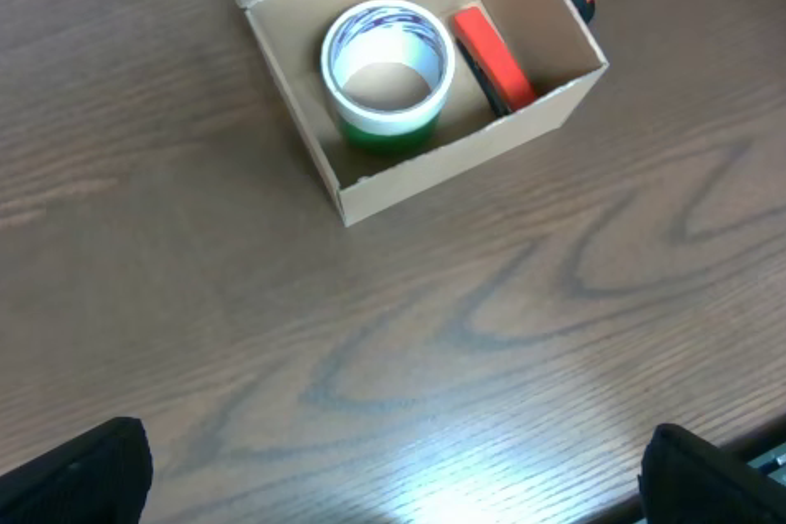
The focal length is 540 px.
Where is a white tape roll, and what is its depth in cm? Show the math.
Location: (386, 30)
Edge pixels: (373, 0), (409, 146)
Size in pixels = √((409 − 373)² + (146 − 0)²) = 150 px
True size ≈ 10.1 cm
Depth = focal length × true size / size in pixels = 540 × 10.1 / 150 = 36.4 cm
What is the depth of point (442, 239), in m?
0.416
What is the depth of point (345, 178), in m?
0.422
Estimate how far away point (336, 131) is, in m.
0.428
